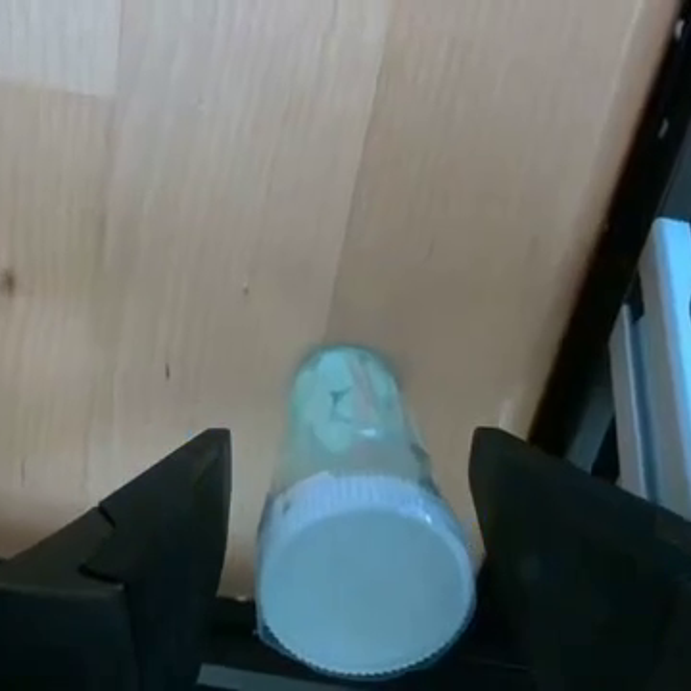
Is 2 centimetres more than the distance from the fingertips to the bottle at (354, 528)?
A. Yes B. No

B

